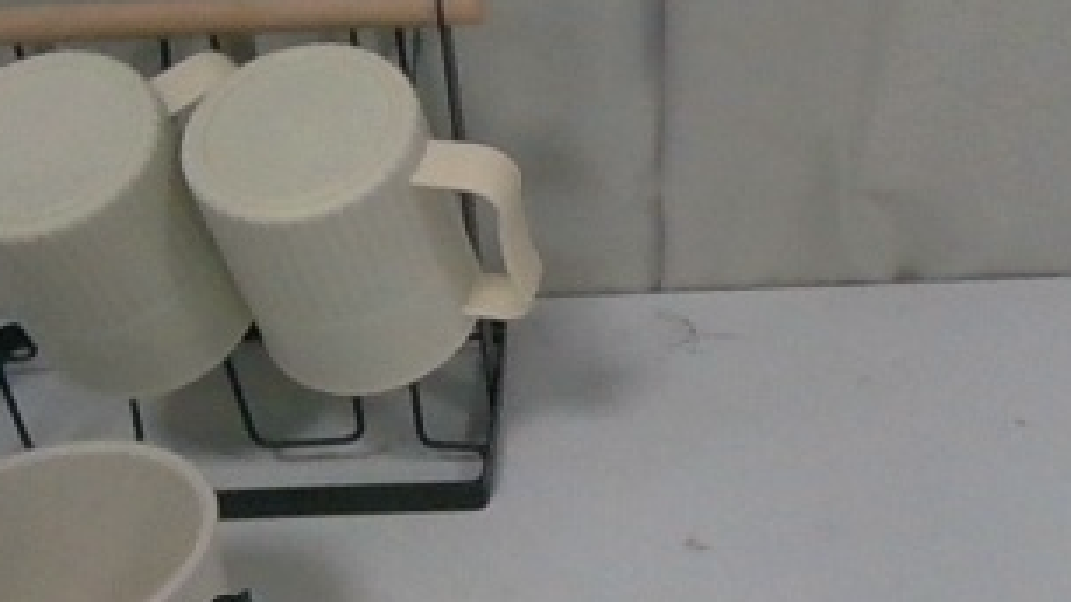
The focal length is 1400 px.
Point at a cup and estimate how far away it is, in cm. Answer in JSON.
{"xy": [323, 183], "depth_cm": 41.9}
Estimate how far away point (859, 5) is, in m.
0.555
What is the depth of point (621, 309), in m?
0.643
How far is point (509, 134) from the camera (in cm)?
58.9
